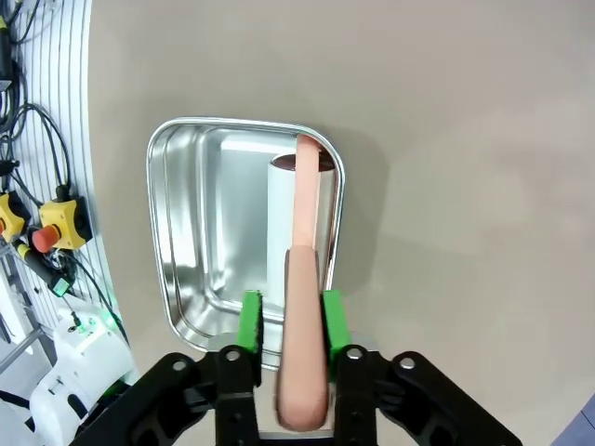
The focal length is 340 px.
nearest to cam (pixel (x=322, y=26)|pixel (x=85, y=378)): Pixel (x=322, y=26)
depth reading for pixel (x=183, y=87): 236mm
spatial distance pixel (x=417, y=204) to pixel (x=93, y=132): 292mm
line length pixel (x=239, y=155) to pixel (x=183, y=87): 71mm
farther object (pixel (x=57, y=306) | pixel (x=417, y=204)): Pixel (x=57, y=306)
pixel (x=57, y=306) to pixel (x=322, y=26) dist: 811mm
